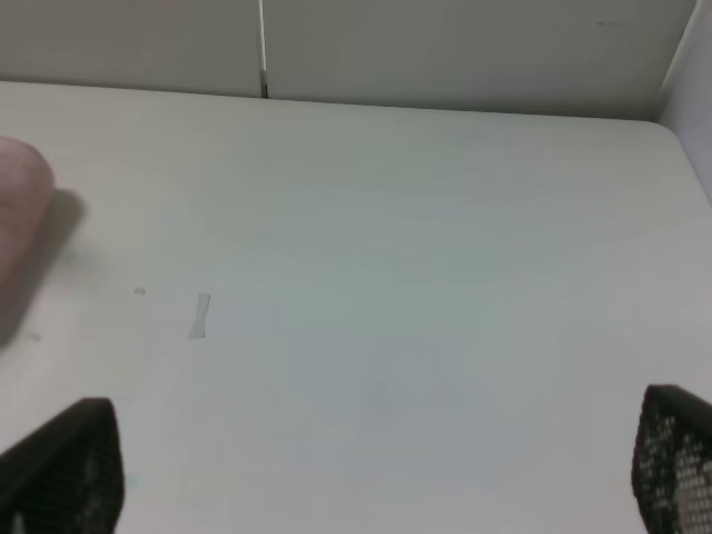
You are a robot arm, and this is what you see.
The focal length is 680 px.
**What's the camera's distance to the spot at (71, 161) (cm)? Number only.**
62.1

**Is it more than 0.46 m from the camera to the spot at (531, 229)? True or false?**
true

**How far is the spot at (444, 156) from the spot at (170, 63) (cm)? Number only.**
32.8

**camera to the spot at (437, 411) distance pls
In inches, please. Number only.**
17.3

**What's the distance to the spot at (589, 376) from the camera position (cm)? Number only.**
47.0

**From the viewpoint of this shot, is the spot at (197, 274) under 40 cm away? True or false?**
false

